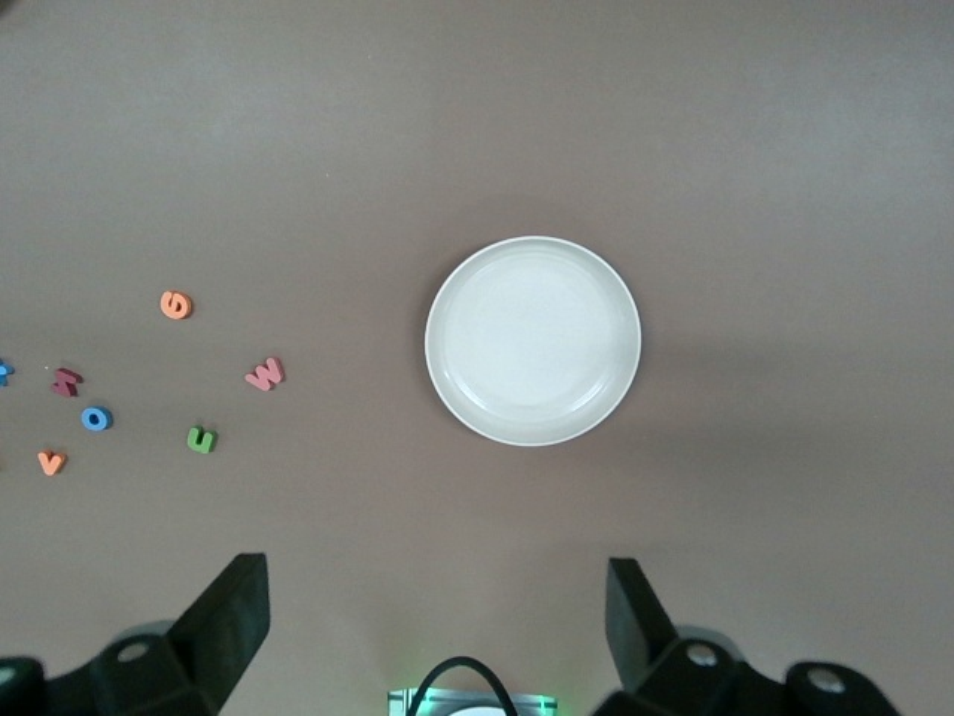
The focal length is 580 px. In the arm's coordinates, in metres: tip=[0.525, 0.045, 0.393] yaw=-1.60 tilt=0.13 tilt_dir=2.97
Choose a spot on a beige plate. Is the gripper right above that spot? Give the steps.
Beige plate: pixel (532, 340)
Spot straight below the gripper: (472, 324)
Gap right in the image ≈ 0.058 m
Gap up in the image ≈ -0.016 m
Image right, in the arm's axes = (cos(yaw), sin(yaw)) = (cos(-1.60), sin(-1.60)) = (-0.029, -1.000)
Image up, in the arm's axes = (-sin(yaw), cos(yaw)) = (1.000, -0.029)
Move = gap right · image right + gap up · image up = 0.058 · (-0.029, -1.000) + (-0.016) · (1.000, -0.029) = (-0.018, -0.058) m
New position = tip + move = (0.525, 0.045) + (-0.018, -0.058) = (0.507, -0.013) m
Length of the move = √((-0.018)² + (-0.058)²) = 0.061 m
Lined up (within 0.02 m)? 0.061 ≥ 0.02, so no
